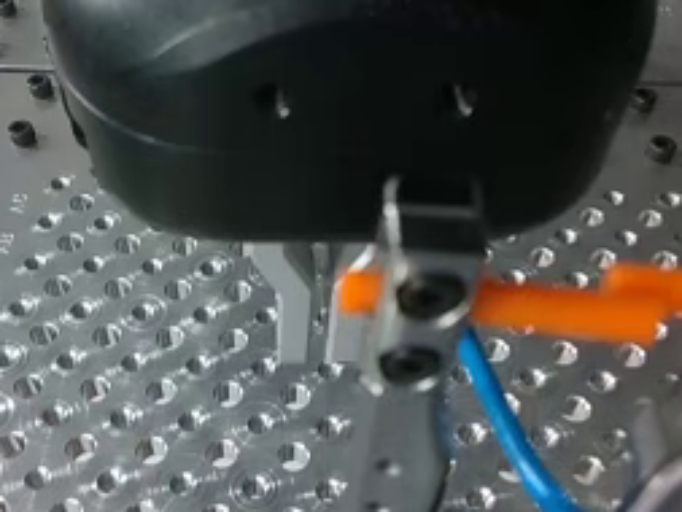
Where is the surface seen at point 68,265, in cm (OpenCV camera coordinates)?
(-9.1, 0.3, 26.8)

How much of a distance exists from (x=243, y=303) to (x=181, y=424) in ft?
0.16

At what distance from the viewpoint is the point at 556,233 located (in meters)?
0.29

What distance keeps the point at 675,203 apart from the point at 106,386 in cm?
20.8

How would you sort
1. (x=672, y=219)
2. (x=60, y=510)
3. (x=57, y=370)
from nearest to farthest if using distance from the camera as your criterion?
(x=60, y=510) < (x=57, y=370) < (x=672, y=219)

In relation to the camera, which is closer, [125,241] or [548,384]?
[548,384]

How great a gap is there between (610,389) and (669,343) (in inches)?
1.02

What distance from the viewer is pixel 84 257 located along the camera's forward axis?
0.889ft

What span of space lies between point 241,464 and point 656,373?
0.13m

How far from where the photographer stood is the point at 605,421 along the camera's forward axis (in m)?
0.24

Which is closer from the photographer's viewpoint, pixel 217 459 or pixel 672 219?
pixel 217 459

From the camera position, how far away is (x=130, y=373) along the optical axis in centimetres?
24.0

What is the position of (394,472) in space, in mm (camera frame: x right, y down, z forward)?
(4, 17, 63)

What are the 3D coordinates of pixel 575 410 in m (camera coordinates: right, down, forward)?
(0.067, 0.045, 0.241)

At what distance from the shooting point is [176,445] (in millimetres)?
224

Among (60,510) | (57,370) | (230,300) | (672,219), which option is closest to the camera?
(60,510)

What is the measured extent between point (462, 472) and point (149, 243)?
12.8 cm

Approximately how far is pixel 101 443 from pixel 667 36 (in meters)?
0.30

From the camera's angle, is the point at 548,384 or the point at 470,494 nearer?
the point at 470,494

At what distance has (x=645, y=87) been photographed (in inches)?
13.52

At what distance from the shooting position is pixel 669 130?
0.33 m

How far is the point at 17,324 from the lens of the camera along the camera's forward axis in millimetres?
250

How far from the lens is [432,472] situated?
0.06 m
